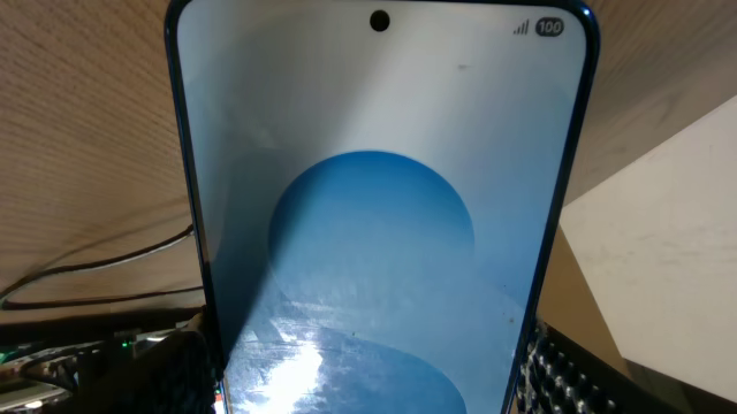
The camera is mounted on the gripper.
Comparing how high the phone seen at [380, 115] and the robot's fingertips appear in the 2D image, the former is higher.
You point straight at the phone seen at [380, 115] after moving 0.3 centimetres to the right and 5.8 centimetres up.
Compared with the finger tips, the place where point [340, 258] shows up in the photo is higher.
